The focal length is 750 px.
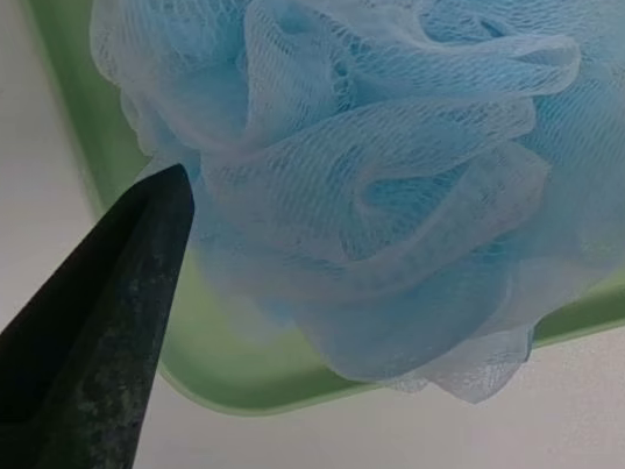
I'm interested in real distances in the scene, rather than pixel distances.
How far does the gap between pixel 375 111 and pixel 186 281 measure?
0.141 meters

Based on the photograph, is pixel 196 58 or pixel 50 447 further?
pixel 196 58

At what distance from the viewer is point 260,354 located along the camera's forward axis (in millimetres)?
257

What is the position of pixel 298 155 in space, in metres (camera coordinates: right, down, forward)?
(-0.002, -0.013, 0.125)

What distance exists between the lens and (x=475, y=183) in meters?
0.124

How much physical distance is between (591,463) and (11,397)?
0.786ft

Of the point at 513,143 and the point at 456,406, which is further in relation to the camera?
the point at 456,406

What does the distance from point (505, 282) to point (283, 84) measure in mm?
52

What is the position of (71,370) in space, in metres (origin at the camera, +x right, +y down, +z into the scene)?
(-0.025, 0.014, 0.084)

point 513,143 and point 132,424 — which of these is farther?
point 513,143

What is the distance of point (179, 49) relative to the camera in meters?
0.136

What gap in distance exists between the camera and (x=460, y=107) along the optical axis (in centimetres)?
12.2

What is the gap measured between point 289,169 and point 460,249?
1.26 inches

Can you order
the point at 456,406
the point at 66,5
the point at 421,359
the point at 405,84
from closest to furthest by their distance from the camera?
the point at 405,84, the point at 421,359, the point at 66,5, the point at 456,406

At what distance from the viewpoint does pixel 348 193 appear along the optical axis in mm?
124

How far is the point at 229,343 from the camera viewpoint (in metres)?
0.256

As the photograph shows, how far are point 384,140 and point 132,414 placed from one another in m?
0.056

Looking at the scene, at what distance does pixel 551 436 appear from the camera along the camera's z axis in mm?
266

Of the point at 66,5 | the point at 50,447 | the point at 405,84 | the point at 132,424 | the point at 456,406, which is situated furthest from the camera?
the point at 456,406

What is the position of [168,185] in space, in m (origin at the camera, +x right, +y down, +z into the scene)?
(-0.022, -0.008, 0.121)

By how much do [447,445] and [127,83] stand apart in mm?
178

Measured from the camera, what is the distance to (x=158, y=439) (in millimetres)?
269

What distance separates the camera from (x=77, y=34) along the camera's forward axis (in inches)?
9.01
